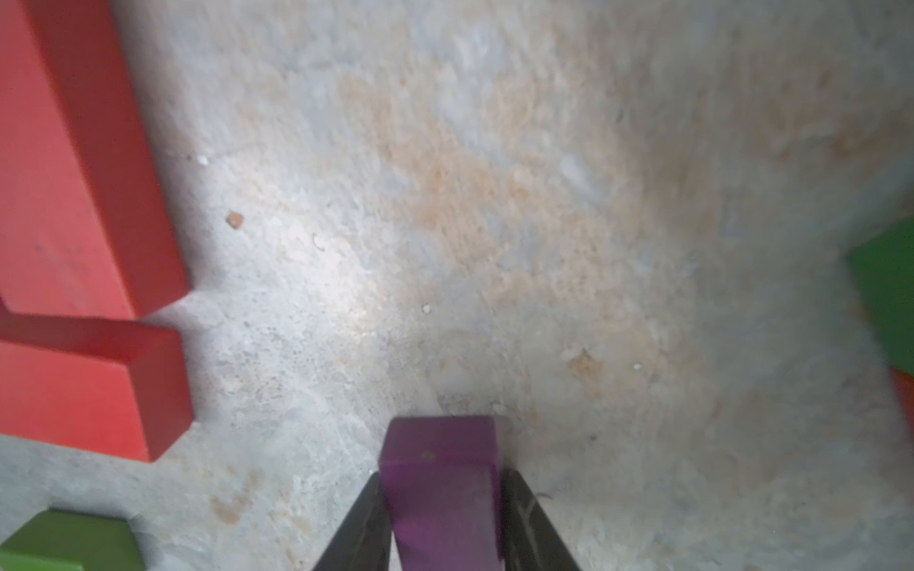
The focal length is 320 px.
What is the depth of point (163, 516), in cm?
11.5
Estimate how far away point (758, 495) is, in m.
0.09
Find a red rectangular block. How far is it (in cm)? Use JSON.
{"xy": [90, 260], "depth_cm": 6.5}
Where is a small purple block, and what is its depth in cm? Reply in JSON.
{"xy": [439, 462], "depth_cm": 7.8}
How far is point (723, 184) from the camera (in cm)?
6.6
